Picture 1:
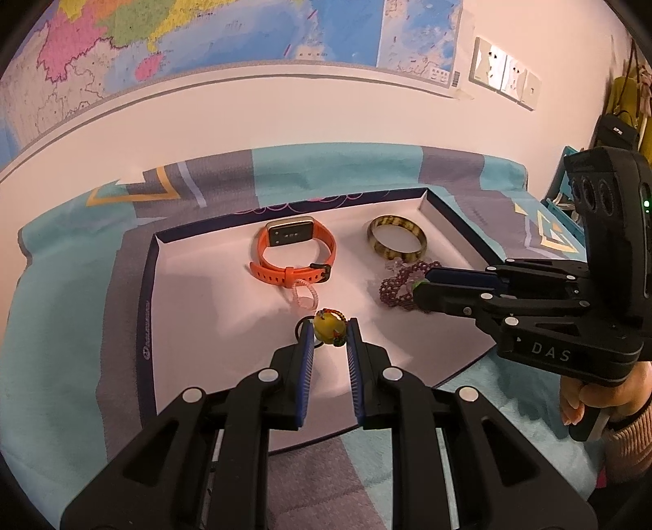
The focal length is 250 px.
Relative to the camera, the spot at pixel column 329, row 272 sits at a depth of 0.196 m.
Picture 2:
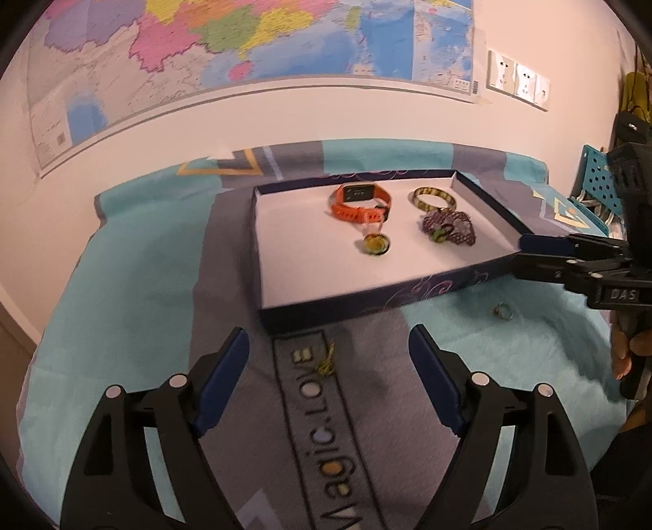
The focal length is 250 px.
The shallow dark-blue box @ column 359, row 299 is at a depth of 0.169 m.
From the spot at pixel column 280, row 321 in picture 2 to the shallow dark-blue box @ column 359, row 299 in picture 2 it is 0.056 m.
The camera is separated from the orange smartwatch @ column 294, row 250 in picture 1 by 0.224 m.
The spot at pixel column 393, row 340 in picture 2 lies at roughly 0.172 m from the camera.
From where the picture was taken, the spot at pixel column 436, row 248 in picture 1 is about 0.246 m away.
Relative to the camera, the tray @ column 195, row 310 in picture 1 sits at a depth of 0.171 m.
